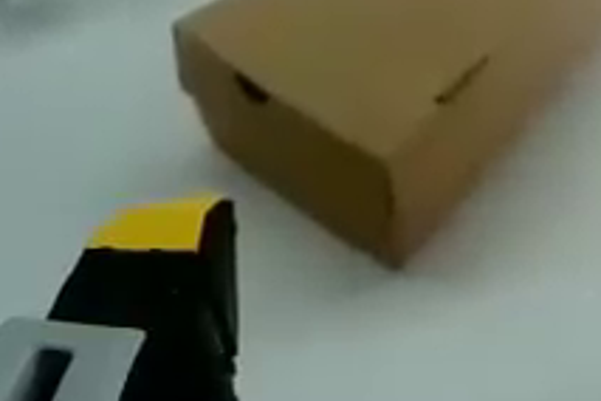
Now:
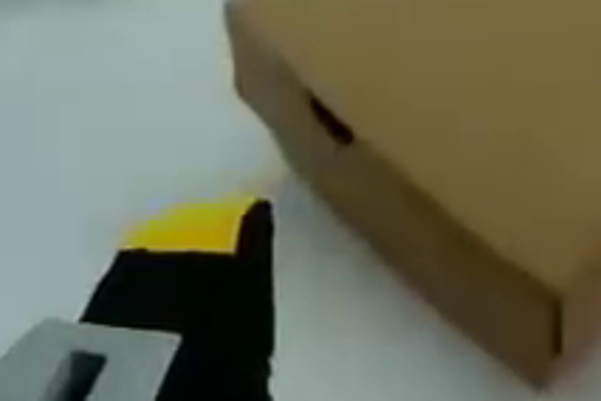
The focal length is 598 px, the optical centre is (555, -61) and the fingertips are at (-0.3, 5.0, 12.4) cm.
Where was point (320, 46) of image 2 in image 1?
[249, 44]
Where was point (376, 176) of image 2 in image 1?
[285, 116]
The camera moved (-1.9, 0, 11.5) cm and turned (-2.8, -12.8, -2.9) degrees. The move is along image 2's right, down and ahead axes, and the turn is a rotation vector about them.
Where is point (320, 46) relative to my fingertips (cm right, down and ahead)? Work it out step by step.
In image 1: (249, 44)
Lens distortion: too large to triangulate
Estimated depth ≈ 17.3 cm
Right of the camera ≈ -7.3 cm
Down from the camera ≈ 3.3 cm
Offset = (right, down, depth) - fingertips = (-7.3, 3.3, 17.3) - (-0.3, 5.0, 12.4) = (-7.0, -1.7, 4.9) cm
Between the fingers? no
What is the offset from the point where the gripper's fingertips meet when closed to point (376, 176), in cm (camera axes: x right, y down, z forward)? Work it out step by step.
In image 1: (285, 116)
Lens distortion: too large to triangulate
Estimated depth ≈ 14.7 cm
Right of the camera ≈ -4.8 cm
Down from the camera ≈ 6.4 cm
Offset = (right, down, depth) - fingertips = (-4.8, 6.4, 14.7) - (-0.3, 5.0, 12.4) = (-4.5, 1.4, 2.3) cm
Between the fingers? no
